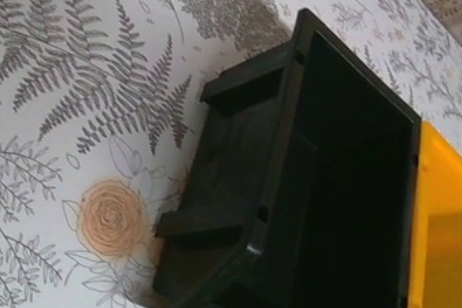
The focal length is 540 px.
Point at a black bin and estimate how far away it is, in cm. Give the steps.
Location: (283, 279)
Endpoints: (192, 166), (409, 238)
Span in the image = √((409 - 192)² + (238 - 166)²) = 229 px
Real span ≈ 12.9 cm
Distance from the camera = focal length · real span / span in the image = 540 · 12.9 / 229 = 30.4 cm
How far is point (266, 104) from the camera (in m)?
0.284
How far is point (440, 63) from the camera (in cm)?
56.8
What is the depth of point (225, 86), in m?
0.312
